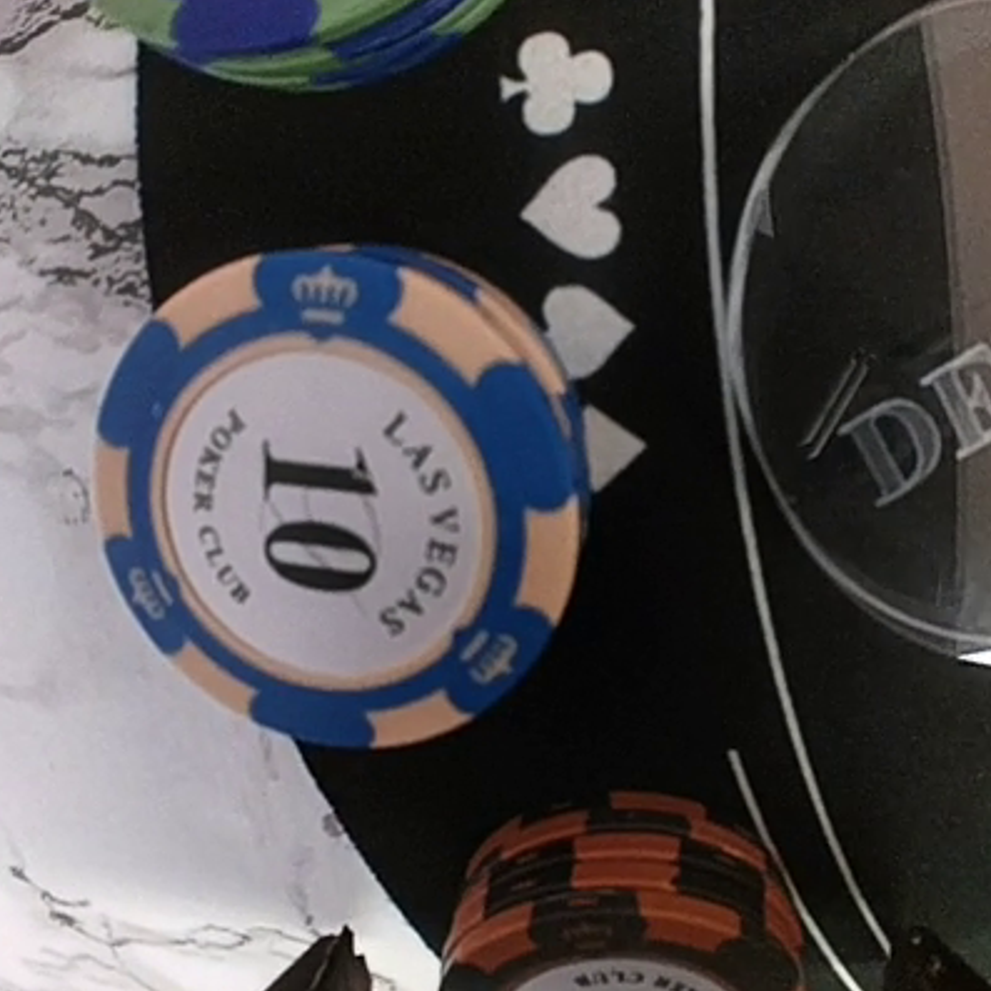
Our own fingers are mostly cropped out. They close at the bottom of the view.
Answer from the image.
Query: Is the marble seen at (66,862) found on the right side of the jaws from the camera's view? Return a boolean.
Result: False
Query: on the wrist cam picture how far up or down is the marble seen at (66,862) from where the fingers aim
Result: Target offset 2 millimetres up.
